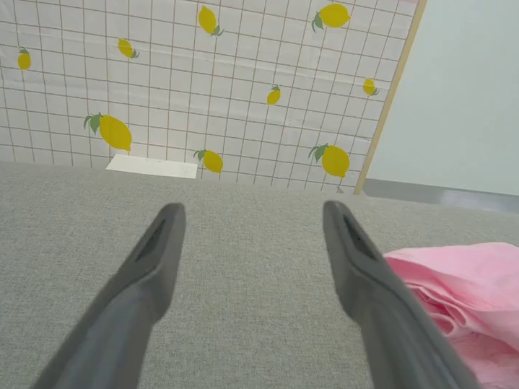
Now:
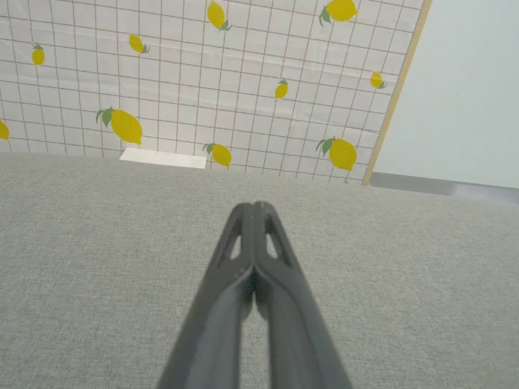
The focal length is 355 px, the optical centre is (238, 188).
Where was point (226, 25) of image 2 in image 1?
[217, 30]
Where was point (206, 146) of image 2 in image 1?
[197, 153]
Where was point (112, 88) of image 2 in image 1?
[100, 93]
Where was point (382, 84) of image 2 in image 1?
[374, 91]
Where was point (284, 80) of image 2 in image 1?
[276, 86]
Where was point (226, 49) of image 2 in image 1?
[217, 54]
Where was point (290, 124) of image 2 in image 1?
[283, 131]
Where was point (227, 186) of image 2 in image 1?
[218, 198]
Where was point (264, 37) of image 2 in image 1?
[256, 42]
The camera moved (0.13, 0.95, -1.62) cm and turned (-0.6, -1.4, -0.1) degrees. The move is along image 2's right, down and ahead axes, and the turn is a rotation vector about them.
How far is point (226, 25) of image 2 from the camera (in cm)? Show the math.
In image 1: (217, 30)
Lens distortion: small
Corrected for the turn = (217, 30) rotated by (0.6, 1.4, 0.1) degrees = (226, 26)
Shift in y = 26 - 25 = 1 px, too small to triangulate
Estimated depth ≈ 81.7 cm
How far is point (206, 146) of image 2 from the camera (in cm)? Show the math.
In image 1: (197, 153)
Lens distortion: small
Corrected for the turn = (197, 153) rotated by (0.6, 1.4, 0.1) degrees = (206, 149)
Shift in y = 149 - 146 = 3 px, too small to triangulate
Estimated depth ≈ 96.9 cm
